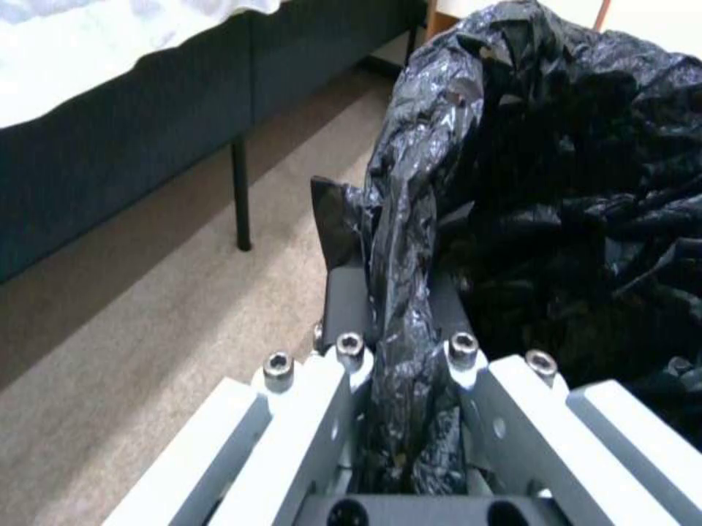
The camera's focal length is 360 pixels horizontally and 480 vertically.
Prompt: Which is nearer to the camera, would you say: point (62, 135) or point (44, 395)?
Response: point (62, 135)

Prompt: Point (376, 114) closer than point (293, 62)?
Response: no

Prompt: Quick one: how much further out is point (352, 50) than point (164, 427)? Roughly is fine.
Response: 351 millimeters

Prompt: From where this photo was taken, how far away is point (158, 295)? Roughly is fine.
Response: 558 millimeters

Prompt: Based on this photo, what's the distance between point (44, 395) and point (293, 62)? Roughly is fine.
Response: 492 millimeters

